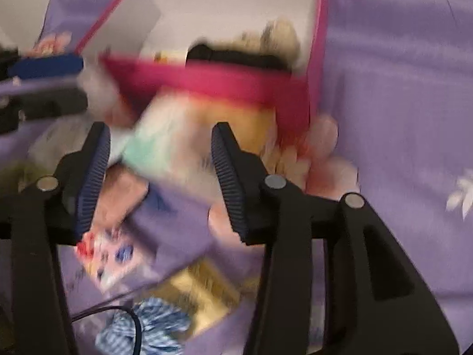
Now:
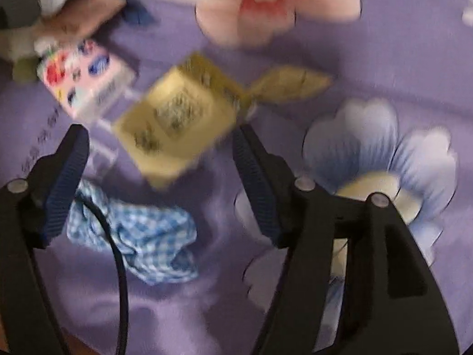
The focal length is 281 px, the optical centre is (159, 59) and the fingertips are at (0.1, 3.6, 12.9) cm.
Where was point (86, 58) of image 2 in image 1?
[113, 245]
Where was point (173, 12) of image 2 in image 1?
[189, 209]
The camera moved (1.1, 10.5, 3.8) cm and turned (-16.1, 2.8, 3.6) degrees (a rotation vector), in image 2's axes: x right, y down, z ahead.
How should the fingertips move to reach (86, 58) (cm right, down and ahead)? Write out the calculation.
Same point in image 1: (113, 245)
Lens distortion: too large to triangulate
Depth by eye ≈ 20.8 cm
Right of the camera ≈ -5.6 cm
Down from the camera ≈ -0.1 cm
From the fingertips = (right, down, depth) - fingertips = (-5.6, -0.1, 20.8) - (0.1, 3.6, 12.9) = (-5.7, -3.7, 7.9) cm
Would closing now pinch that exact spot? no
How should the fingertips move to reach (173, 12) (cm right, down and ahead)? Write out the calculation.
Same point in image 1: (189, 209)
Lens distortion: too large to triangulate
Depth by eye ≈ 22.3 cm
Right of the camera = (x - centre x) * depth / focal length = (173 - 159) * 22.3 / 281 = 1.1 cm
Down from the camera = (y - centre y) * depth / focal length = (12 - 59) * 22.3 / 281 = -3.7 cm
From the fingertips = (right, down, depth) - fingertips = (1.1, -3.7, 22.3) - (0.1, 3.6, 12.9) = (1.0, -7.3, 9.4) cm
Would closing now pinch that exact spot? no
